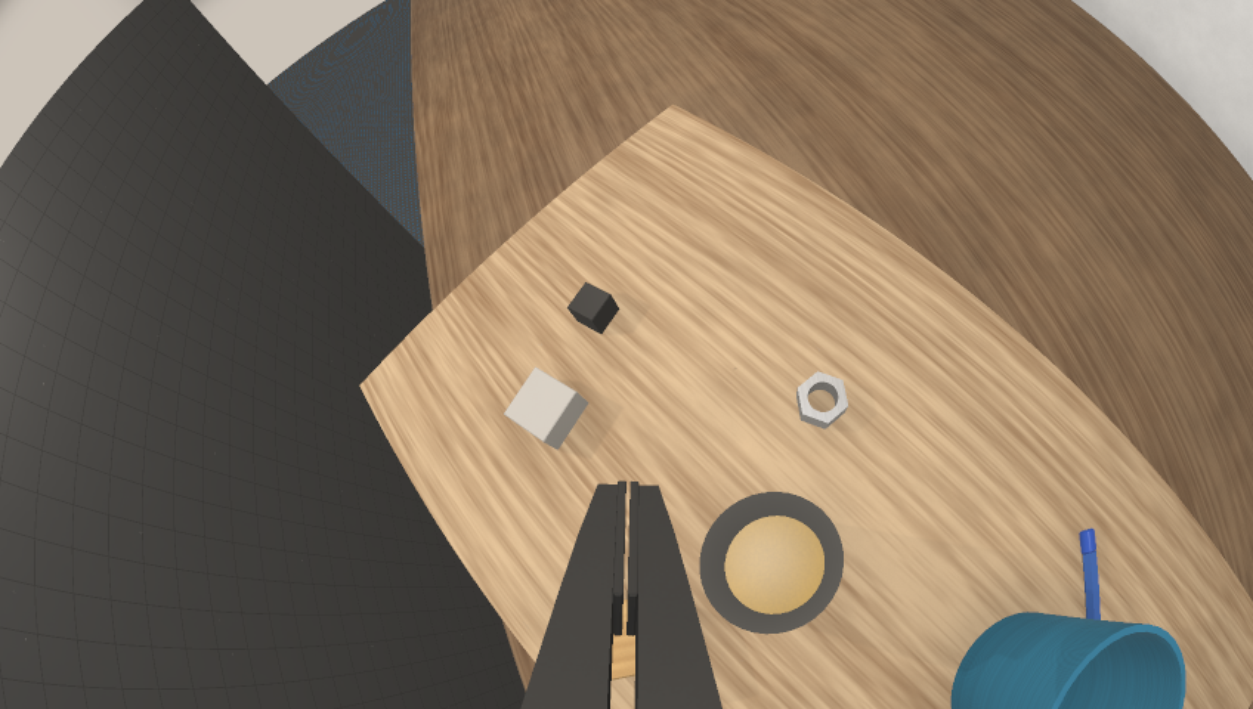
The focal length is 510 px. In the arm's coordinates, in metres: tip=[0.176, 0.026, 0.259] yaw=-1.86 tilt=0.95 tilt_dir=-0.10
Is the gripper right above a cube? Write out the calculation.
Cube: pixel (593, 307)
Where the gripper would land, going straight down: (704, 535)
Error right in the image ≈ -0.062 m
Error up in the image ≈ 0.132 m
Image right, in the arm's axes = (cos(yaw), sin(yaw)) = (cos(-1.86), sin(-1.86)) = (-0.285, -0.958)
Image up, in the arm's axes = (-sin(yaw), cos(yaw)) = (0.958, -0.285)
Move = error right * image right + error up * image up = -0.062 * (-0.285, -0.958) + 0.132 * (0.958, -0.285) = (0.144, 0.022) m
New position = tip + move = (0.176, 0.026) + (0.144, 0.022) = (0.320, 0.048) m
Distance to move = sqrt(0.144^2 + 0.022^2) = 0.146 m
Lined up (within 0.02 m)? 0.146 >= 0.02, so no
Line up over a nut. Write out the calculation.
Nut: pixel (828, 387)
Where the gripper would land, going straight down: (704, 535)
Error right in the image ≈ 0.071 m
Error up in the image ≈ 0.076 m
Image right, in the arm's axes = (cos(yaw), sin(yaw)) = (cos(-1.86), sin(-1.86)) = (-0.285, -0.958)
Image up, in the arm's axes = (-sin(yaw), cos(yaw)) = (0.958, -0.285)
Move = error right * image right + error up * image up = 0.071 * (-0.285, -0.958) + 0.076 * (0.958, -0.285) = (0.053, -0.090) m
New position = tip + move = (0.176, 0.026) + (0.053, -0.090) = (0.229, -0.064) m
Distance to move = sqrt(0.053^2 + (-0.090)^2) = 0.104 m
Lined up before the move (within 0.02 m)? 0.104 >= 0.02, so no
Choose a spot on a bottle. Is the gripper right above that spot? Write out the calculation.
Bottle: pixel (772, 563)
Where the gripper would land, going straight down: (704, 535)
Error right in the image ≈ 0.033 m
Error up in the image ≈ -0.014 m
Image right, in the arm's axes = (cos(yaw), sin(yaw)) = (cos(-1.86), sin(-1.86)) = (-0.285, -0.958)
Image up, in the arm's axes = (-sin(yaw), cos(yaw)) = (0.958, -0.285)
Move = error right * image right + error up * image up = 0.033 * (-0.285, -0.958) + (-0.014) * (0.958, -0.285) = (-0.023, -0.028) m
New position = tip + move = (0.176, 0.026) + (-0.023, -0.028) = (0.153, -0.002) m
Distance to move = sqrt((-0.023)^2 + (-0.028)^2) = 0.036 m
Lined up (within 0.02 m)? 0.036 >= 0.02, so no
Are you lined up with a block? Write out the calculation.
Block: pixel (545, 408)
Where the gripper would land, going straight down: (704, 535)
Error right in the image ≈ -0.086 m
Error up in the image ≈ 0.069 m
Image right, in the arm's axes = (cos(yaw), sin(yaw)) = (cos(-1.86), sin(-1.86)) = (-0.285, -0.958)
Image up, in the arm's axes = (-sin(yaw), cos(yaw)) = (0.958, -0.285)
Move = error right * image right + error up * image up = -0.086 * (-0.285, -0.958) + 0.069 * (0.958, -0.285) = (0.091, 0.063) m
New position = tip + move = (0.176, 0.026) + (0.091, 0.063) = (0.267, 0.089) m
Distance to move = sqrt(0.091^2 + 0.063^2) = 0.111 m
Lined up (within 0.02 m)? 0.111 >= 0.02, so no
